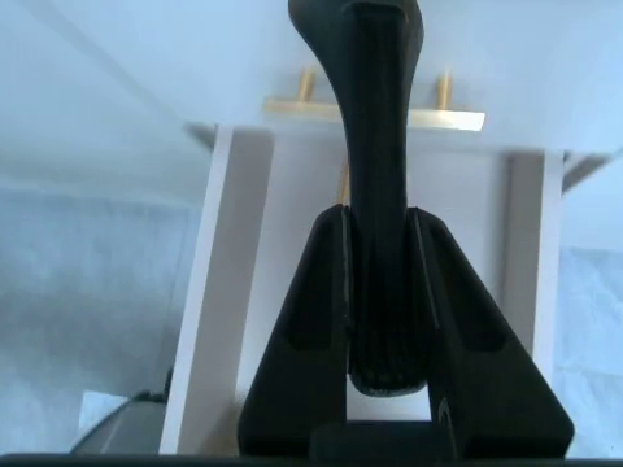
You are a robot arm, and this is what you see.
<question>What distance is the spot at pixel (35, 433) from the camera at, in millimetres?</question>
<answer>1024</answer>
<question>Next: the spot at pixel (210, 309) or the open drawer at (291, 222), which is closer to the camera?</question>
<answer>spot at pixel (210, 309)</answer>
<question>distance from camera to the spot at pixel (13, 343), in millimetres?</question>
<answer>1070</answer>
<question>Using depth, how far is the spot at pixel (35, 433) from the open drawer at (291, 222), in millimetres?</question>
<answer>904</answer>
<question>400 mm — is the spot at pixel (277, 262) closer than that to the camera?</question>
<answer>no</answer>
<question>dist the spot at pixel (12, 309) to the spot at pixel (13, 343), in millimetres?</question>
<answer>81</answer>
